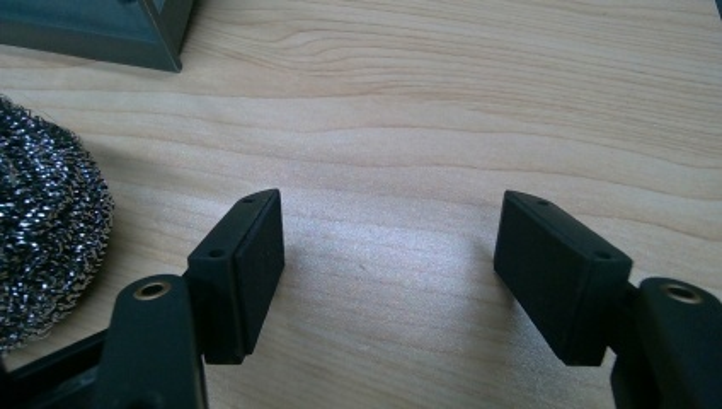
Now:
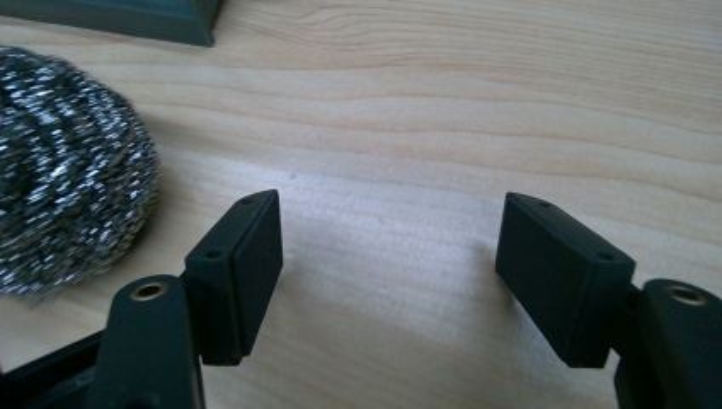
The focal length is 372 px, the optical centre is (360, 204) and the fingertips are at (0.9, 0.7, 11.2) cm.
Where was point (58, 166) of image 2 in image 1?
out of view
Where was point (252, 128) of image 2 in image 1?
[222, 163]
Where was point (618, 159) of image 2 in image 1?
[610, 195]
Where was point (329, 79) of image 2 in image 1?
[305, 108]
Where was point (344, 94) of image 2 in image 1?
[322, 125]
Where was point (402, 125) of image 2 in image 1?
[383, 158]
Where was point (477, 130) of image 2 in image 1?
[463, 164]
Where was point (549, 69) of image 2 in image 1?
[534, 98]
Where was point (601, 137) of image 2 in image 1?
[591, 171]
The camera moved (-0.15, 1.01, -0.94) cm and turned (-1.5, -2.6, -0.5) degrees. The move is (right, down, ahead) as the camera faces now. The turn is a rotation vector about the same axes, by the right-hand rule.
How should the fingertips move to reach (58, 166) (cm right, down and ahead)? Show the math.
Match in image 1: out of view, so can't triangulate
Depth by eye ≈ 8.7 cm
Right of the camera = (x - centre x) * depth / focal length = (58 - 360) * 8.7 / 372 = -7.1 cm
Down from the camera = (y - centre y) * depth / focal length = (166 - 204) * 8.7 / 372 = -0.9 cm
From the fingertips = (right, down, depth) - fingertips = (-7.1, -0.9, 8.7) - (0.9, 0.7, 11.2) = (-8.0, -1.6, -2.5) cm
Would the fingertips close on that exact spot? no
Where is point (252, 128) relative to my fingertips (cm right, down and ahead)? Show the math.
Match in image 1: (222, 163)
Lens distortion: small
Without the rotation = (222, 163) rotated by (1.5, 2.6, 0.5) degrees = (241, 153)
Shift in y = 153 - 128 = 25 px
Pixels from centre = 153 - 204 = -51 px
Depth = (focal length * move down - pixels from centre * move ahead) / shift = (372 * 1.01 - (-51) * (-0.94)) / 25 = (375.72 - 47.94) / 25 = 327.78 / 25 = 13.1 cm
Right of the camera = (x - centre x) * depth / focal length = (252 - 360) * 13.1 / 372 = -3.8 cm
Down from the camera = (y - centre y) * depth / focal length = (128 - 204) * 13.1 / 372 = -2.7 cm
From the fingertips = (right, down, depth) - fingertips = (-3.8, -2.7, 13.1) - (0.9, 0.7, 11.2) = (-4.7, -3.4, 1.9) cm
Would the fingertips close on that exact spot? no
